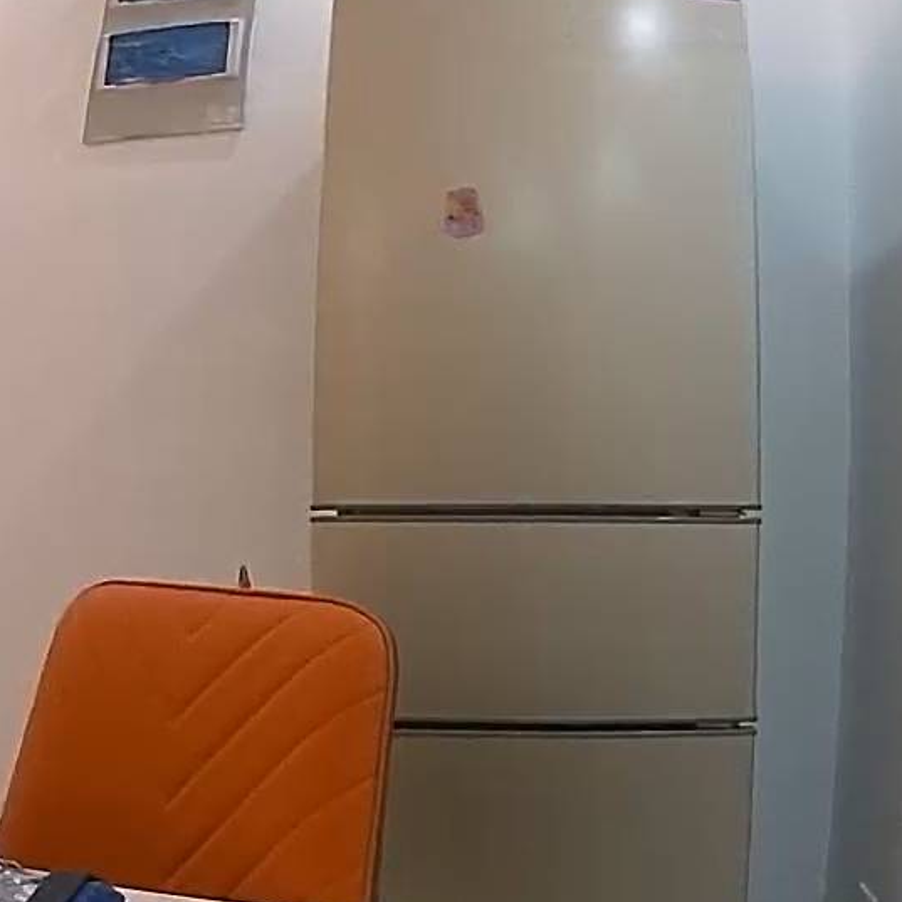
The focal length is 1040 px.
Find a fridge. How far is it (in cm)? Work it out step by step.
Pixel: (538, 205)
Edges: (314, 408), (756, 408)
Span in the image = 756 - 314 = 442 px
Physical span: about 51.2 cm
Distance from the camera = focal length * physical span / span in the image = 1040 * 51.2 / 442 = 120.5 cm
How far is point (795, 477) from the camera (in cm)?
168.6
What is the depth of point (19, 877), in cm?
52.4
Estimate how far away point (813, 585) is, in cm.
169.7
